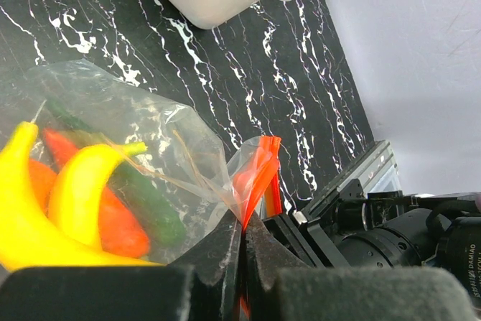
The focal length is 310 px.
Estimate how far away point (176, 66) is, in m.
0.384
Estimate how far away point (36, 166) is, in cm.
25.7
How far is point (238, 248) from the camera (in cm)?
9.8
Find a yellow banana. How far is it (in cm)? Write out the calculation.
Position in the image: (84, 175)
Edges: (68, 236), (109, 145)
Size in pixels = √((109 − 68)² + (236 − 145)²) = 100 px
Physical size ≈ 7.8 cm
Depth = focal length × physical size / size in pixels = 310 × 7.8 / 100 = 24.2 cm
